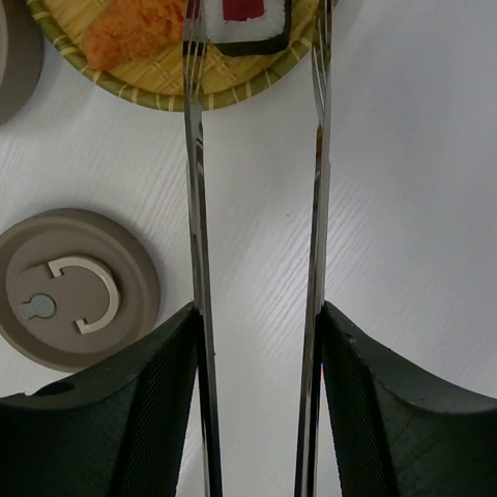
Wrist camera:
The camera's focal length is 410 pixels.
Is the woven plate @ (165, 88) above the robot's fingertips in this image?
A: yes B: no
A

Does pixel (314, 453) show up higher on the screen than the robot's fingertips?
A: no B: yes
A

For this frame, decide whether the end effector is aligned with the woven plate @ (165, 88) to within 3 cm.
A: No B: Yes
A

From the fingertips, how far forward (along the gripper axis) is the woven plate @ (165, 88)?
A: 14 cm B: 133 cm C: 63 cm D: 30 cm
A

